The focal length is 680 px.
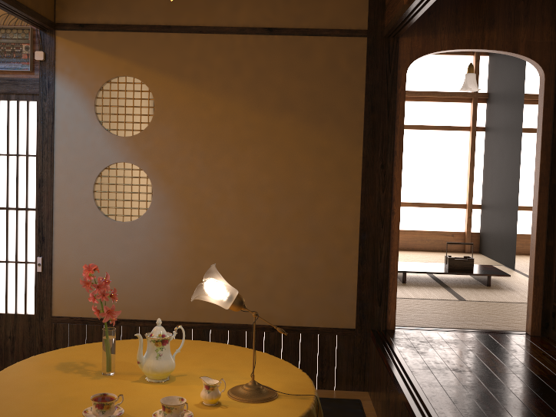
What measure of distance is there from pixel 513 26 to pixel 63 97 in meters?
3.10

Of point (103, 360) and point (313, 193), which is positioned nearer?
point (103, 360)

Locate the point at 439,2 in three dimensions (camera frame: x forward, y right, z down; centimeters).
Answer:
(460, 108, -138)

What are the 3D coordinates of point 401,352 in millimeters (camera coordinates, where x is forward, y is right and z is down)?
(4242, 756, 882)

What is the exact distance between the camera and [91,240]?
473 cm

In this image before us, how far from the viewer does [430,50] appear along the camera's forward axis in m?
4.62

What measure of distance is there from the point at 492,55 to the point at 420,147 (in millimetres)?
4524

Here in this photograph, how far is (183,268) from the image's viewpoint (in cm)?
475

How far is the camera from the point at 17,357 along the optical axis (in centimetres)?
482

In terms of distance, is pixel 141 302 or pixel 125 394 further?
pixel 141 302

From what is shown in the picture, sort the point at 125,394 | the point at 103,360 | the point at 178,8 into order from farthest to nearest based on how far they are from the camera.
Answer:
the point at 178,8, the point at 103,360, the point at 125,394

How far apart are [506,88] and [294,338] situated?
4777 millimetres

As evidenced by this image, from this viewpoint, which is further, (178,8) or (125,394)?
(178,8)

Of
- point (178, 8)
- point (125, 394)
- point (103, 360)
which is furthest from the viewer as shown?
point (178, 8)

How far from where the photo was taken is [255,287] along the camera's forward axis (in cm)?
475

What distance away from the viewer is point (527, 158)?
43.3 feet

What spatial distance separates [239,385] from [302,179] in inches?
86.9

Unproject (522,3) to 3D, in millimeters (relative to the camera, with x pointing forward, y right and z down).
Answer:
(4600, 1632, -1371)

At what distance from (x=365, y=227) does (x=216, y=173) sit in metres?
1.09

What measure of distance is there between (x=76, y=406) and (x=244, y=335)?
7.82 feet

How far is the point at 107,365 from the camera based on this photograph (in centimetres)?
279

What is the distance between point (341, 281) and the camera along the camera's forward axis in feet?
15.6

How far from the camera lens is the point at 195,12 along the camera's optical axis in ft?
15.1
